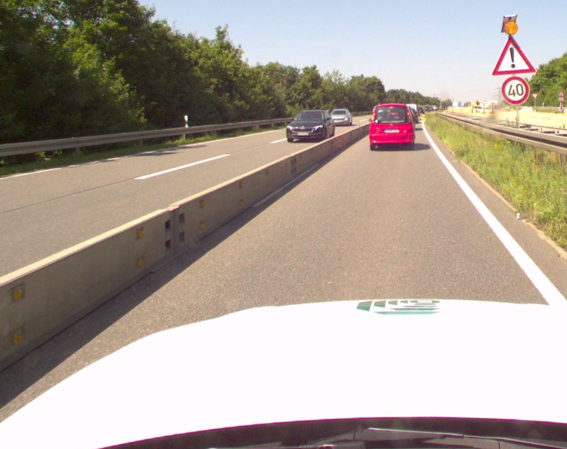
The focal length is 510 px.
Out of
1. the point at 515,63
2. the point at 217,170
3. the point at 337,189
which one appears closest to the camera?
the point at 337,189

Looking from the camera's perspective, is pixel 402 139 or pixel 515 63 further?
pixel 402 139

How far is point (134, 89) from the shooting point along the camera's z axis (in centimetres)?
3021

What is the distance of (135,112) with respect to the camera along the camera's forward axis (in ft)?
82.4

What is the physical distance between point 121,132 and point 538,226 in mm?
20983

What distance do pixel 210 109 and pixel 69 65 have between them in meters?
12.5

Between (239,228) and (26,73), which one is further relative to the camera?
(26,73)

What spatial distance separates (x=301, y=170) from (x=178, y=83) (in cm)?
2117

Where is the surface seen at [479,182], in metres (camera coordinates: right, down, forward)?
(3.86, -0.73, 9.67)

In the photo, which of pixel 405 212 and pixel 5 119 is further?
pixel 5 119

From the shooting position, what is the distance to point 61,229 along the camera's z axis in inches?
304

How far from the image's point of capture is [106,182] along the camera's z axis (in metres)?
12.3

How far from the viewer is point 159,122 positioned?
3072cm

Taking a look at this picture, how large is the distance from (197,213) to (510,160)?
21.5 feet

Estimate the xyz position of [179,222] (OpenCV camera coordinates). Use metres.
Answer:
(-1.05, -0.06, 5.98)

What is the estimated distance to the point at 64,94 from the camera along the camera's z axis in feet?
65.8

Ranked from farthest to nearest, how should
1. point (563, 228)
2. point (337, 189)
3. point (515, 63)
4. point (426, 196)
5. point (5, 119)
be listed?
point (5, 119), point (515, 63), point (337, 189), point (426, 196), point (563, 228)

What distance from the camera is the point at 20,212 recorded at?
896cm

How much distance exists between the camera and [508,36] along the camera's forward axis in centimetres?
1175

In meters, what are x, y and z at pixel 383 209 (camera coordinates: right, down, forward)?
(1.50, -0.18, 7.61)

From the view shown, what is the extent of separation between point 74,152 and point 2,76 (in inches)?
125

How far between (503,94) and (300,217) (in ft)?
24.7

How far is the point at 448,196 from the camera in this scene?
27.4 ft
